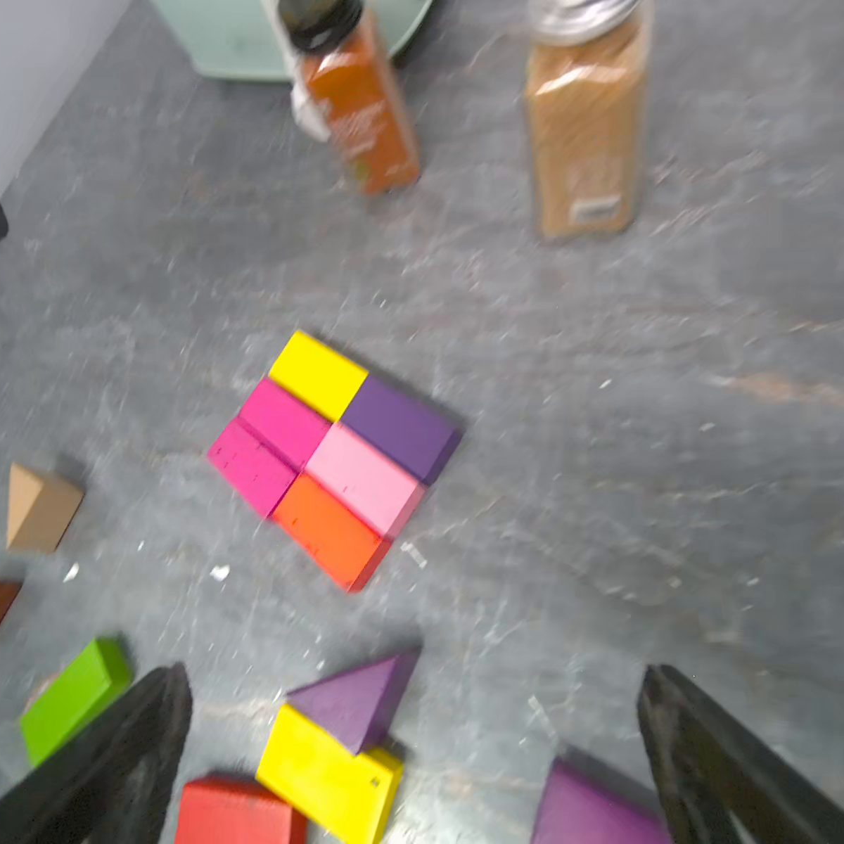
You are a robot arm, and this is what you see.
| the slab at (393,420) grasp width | 3.1 centimeters |
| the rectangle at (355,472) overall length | 6.2 centimeters |
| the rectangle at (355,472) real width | 3.1 centimeters |
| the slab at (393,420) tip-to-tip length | 6.2 centimeters |
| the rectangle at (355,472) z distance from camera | 24.5 centimeters |
